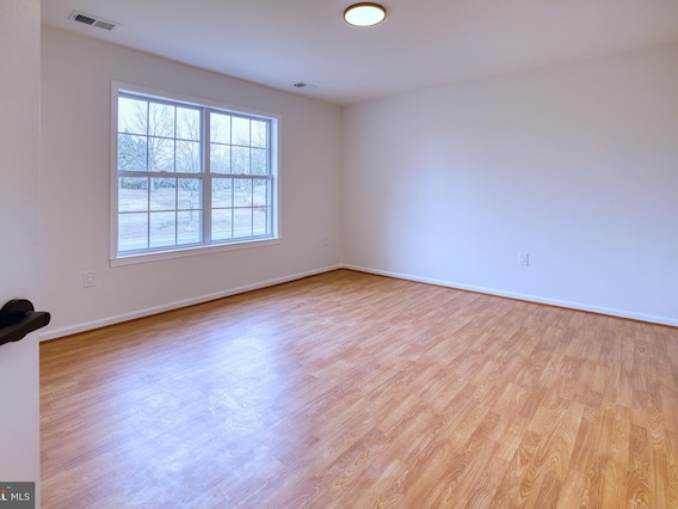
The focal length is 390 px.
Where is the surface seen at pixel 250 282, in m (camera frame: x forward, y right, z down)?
(4.78, -1.11, 0.35)

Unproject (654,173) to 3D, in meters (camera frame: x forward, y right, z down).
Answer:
(3.58, 2.89, -0.74)

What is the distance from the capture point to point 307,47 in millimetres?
3494

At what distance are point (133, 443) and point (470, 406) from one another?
1.78 meters

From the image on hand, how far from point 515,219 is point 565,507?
342 cm

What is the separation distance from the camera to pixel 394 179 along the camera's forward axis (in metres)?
5.44

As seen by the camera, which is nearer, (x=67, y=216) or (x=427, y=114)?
(x=67, y=216)

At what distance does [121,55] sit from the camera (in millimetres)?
3438

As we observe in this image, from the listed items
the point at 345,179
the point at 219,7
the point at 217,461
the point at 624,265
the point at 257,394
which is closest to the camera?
the point at 217,461

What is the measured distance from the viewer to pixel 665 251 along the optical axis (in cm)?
358

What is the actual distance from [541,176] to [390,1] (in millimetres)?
2542

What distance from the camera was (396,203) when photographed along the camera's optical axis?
5.44 metres

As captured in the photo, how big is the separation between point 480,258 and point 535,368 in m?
2.17

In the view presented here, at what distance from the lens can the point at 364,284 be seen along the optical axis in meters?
5.16

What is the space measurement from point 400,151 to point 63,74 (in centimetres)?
380

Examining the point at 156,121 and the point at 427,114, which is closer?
the point at 156,121

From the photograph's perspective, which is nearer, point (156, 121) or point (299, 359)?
point (299, 359)

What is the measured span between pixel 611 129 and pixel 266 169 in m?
3.75

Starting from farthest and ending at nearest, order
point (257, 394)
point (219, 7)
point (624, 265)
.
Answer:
point (624, 265)
point (219, 7)
point (257, 394)

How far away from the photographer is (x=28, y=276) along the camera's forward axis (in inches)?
27.8

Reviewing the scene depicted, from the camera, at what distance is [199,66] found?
3.98 metres

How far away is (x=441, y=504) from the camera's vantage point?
151 cm

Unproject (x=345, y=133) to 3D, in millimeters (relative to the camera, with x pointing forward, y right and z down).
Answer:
(5920, 98, -1858)
